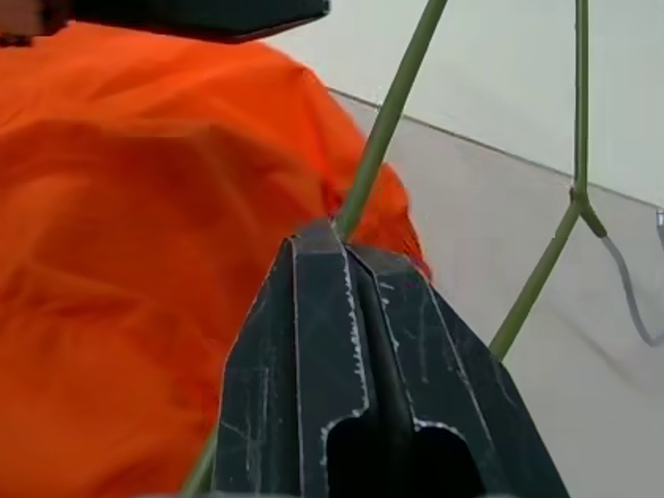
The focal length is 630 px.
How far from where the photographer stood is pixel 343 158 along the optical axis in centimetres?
25.2

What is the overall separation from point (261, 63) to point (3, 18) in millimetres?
155

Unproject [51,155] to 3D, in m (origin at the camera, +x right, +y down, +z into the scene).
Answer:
(-0.098, -0.033, 0.210)

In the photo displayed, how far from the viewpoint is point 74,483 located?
156 millimetres

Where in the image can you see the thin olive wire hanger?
(428, 21)

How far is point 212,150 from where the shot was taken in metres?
0.22

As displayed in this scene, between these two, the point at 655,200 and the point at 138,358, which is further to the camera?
the point at 655,200

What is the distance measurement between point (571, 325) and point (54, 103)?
22.7 centimetres

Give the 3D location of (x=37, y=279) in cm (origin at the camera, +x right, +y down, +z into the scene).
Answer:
(-9.1, 0.9, 18.7)

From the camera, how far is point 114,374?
0.18 meters

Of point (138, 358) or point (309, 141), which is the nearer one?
point (138, 358)

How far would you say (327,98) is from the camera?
0.27 metres

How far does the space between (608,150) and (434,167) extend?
0.357 ft

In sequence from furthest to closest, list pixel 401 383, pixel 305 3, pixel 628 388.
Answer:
pixel 628 388 > pixel 305 3 > pixel 401 383

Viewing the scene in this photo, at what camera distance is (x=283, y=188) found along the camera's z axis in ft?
0.75

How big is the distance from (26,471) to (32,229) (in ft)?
0.25

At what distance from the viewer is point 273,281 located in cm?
7.9

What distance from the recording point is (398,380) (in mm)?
66
